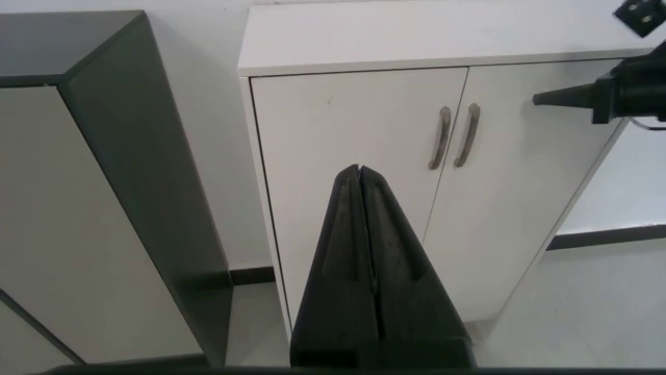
From the viewpoint of this photo, point (634,188) is 97.3 centimetres away.
Comparing point (416,104) and point (119,256), the more distant object is point (119,256).
Point (589,320) lies at roughly 90.2 centimetres from the camera.
Measured point to point, point (570,40) and point (416,104) are 19.1 centimetres apart.
